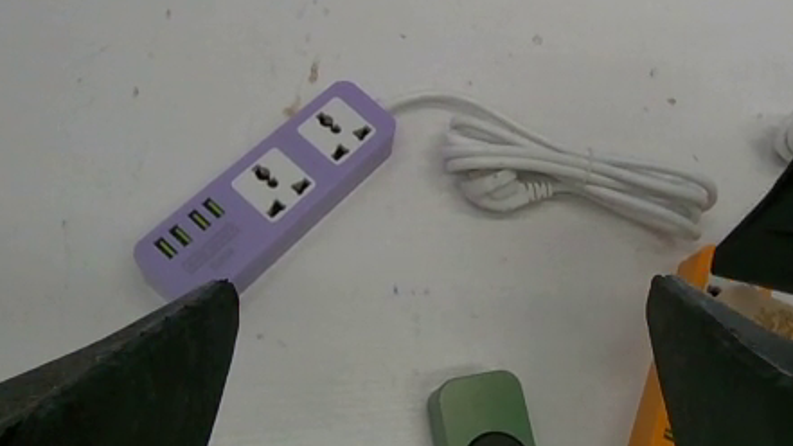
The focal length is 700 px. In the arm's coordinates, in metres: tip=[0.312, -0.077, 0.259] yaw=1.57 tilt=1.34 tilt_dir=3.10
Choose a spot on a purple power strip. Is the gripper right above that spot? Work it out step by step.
Purple power strip: at (265, 189)
Where the gripper would land: (366, 443)
Offset right in the image ≈ -0.066 m
Offset up in the image ≈ 0.125 m
Image right, in the arm's axes = (cos(yaw), sin(yaw)) = (cos(1.57), sin(1.57)) = (0.001, 1.000)
Image up, in the arm's axes = (-sin(yaw), cos(yaw)) = (-1.000, 0.001)
Move = offset right × image right + offset up × image up = -0.066 × (0.001, 1.000) + 0.125 × (-1.000, 0.001) = (-0.125, -0.066) m
New position = tip + move = (0.312, -0.077) + (-0.125, -0.066) = (0.187, -0.143) m
Length of the move = √((-0.125)² + (-0.066)²) = 0.141 m
Lined up (within 0.02 m)? 0.141 ≥ 0.02, so no
